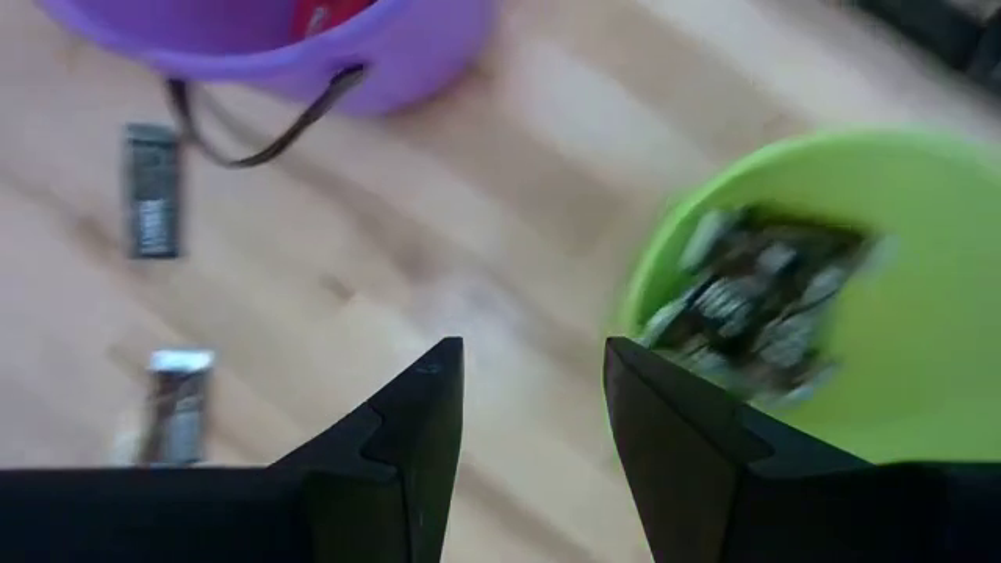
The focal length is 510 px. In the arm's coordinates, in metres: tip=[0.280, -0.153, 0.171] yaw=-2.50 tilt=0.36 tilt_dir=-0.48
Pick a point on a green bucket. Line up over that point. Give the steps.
Green bucket: at (923, 376)
Going straight down, the gripper lands at: (568, 299)
Offset right in the picture ≈ 0.149 m
Offset up in the picture ≈ -0.025 m
Picture right, in the arm's axes = (cos(yaw), sin(yaw)) = (cos(-2.50), sin(-2.50)) = (-0.801, -0.598)
Picture up, in the arm's axes = (-sin(yaw), cos(yaw)) = (0.598, -0.801)
Move = offset right · picture right + offset up · picture up = 0.149 · (-0.801, -0.598) + (-0.025) · (0.598, -0.801) = (-0.134, -0.069) m
New position = tip + move = (0.280, -0.153) + (-0.134, -0.069) = (0.146, -0.222) m
Distance to move = √((-0.134)² + (-0.069)²) = 0.151 m
Already lined up (within 0.02 m)? 0.151 ≥ 0.02, so no
